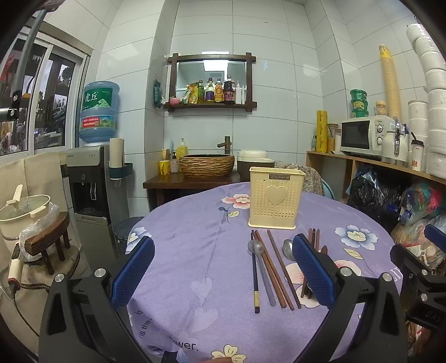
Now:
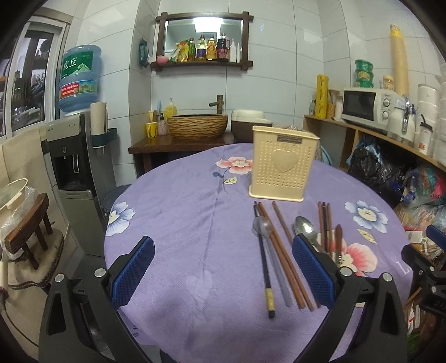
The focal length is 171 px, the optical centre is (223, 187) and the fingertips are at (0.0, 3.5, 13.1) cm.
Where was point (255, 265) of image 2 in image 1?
[247, 275]
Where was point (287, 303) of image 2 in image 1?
[271, 303]
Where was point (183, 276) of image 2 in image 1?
[189, 281]
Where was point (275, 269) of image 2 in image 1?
[263, 278]
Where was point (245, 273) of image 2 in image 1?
[239, 281]
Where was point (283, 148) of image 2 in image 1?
[274, 184]
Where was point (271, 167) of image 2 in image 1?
[265, 201]
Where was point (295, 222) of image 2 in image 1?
[283, 244]
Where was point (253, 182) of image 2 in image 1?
[251, 214]
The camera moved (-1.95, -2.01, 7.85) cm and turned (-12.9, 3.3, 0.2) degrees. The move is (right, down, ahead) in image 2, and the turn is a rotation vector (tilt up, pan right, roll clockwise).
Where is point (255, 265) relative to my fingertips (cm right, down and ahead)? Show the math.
Same point in image 1: (247, 275)
Lens distortion: too large to triangulate
Depth ~ 22.2 cm
Right of the camera ~ 4.6 cm
Down from the camera ~ 11.0 cm
Offset = (right, down, depth) - fingertips = (4.6, 11.0, 22.2) - (0.0, 3.5, 13.1) = (4.6, 7.5, 9.1) cm
Between the fingers? no
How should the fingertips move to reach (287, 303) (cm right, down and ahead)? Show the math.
Same point in image 1: (271, 303)
Lens distortion: significant, but it mostly cancels in the depth
Corrected for the turn = (271, 303) rotated by (12.9, -3.3, -0.2) degrees = (256, 252)
Shift in y = 252 - 303 = -51 px
Pixels from centre = 252 - 187 = 65 px
Depth = (focal length * move down - pixels from centre * move ahead) / shift = (171 * (-2.01) - 65 * 7.85) / (-51) = (-343.71 - 510.25) / (-51) = -853.96 / (-51) = 16.7 cm
Right of the camera ~ 8.0 cm
Down from the camera ~ 14.4 cm
Offset = (right, down, depth) - fingertips = (8.0, 14.4, 16.7) - (0.0, 3.5, 13.1) = (8.0, 10.9, 3.6) cm
Between the fingers? no
